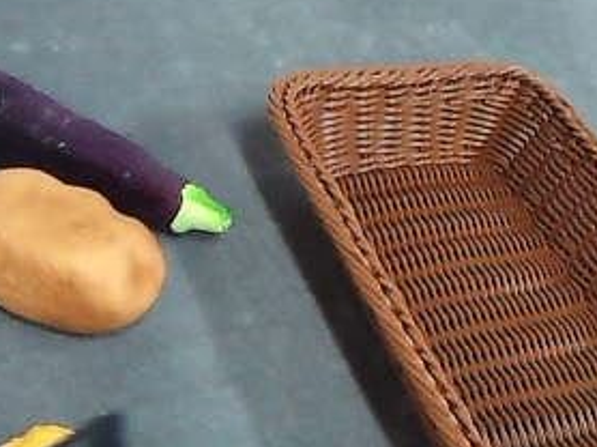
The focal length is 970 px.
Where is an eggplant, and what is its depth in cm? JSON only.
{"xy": [7, 123], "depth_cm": 48.8}
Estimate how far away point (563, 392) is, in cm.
50.7
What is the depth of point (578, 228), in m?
0.575
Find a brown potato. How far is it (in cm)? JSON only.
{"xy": [74, 265], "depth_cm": 41.4}
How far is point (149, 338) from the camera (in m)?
0.463
